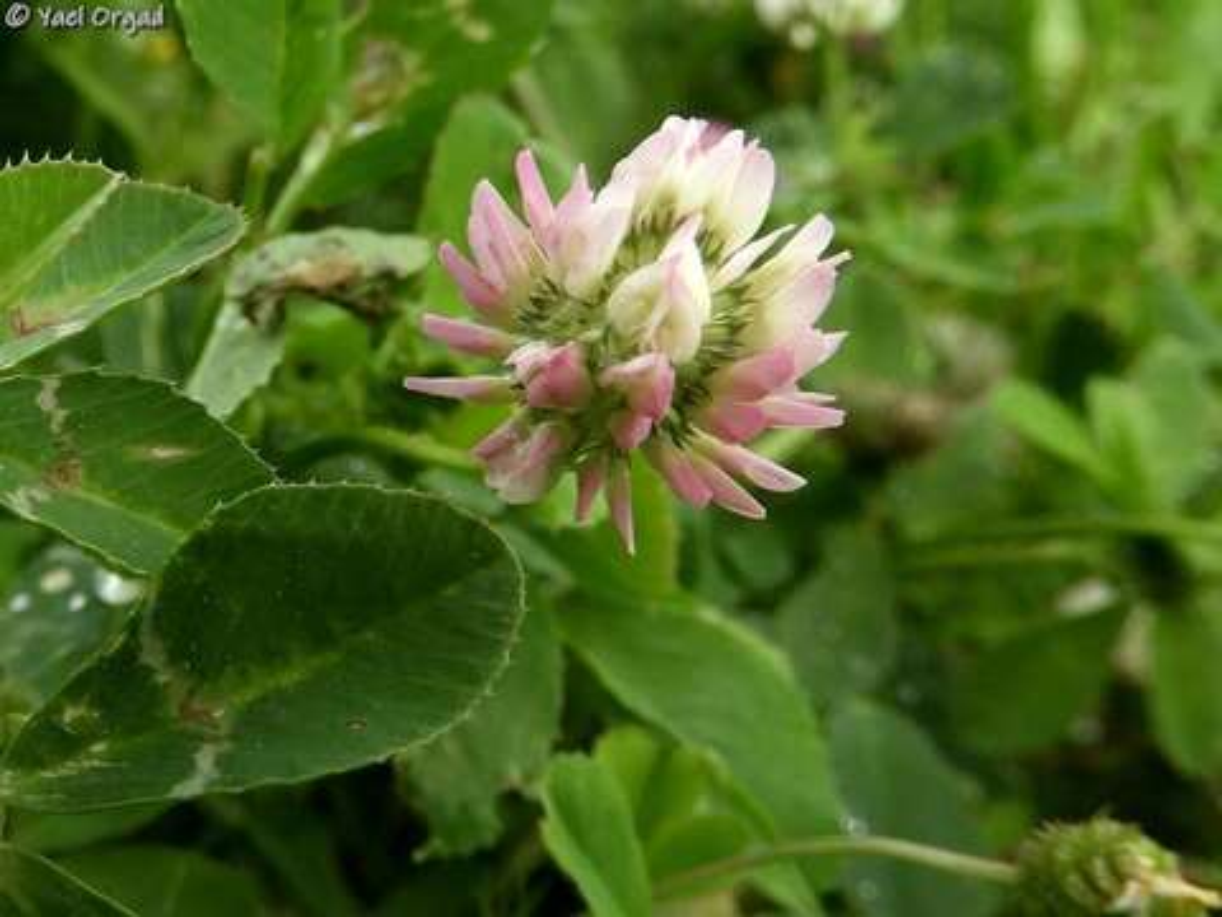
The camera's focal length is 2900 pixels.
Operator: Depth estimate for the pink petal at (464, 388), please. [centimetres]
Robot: The z-distance from the camera to the pink petal at (464, 388) is 12.6 centimetres.
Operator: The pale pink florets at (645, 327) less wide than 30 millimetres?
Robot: yes
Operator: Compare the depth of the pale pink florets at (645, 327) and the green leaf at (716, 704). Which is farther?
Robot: As for the pale pink florets at (645, 327) and the green leaf at (716, 704), the farther away is the green leaf.
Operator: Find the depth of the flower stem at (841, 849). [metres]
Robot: Measured from the camera, the flower stem at (841, 849) is 0.151 metres away.
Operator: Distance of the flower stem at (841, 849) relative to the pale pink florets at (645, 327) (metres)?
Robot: In the real scene, the pale pink florets at (645, 327) and the flower stem at (841, 849) are separated by 0.040 metres, point to point.
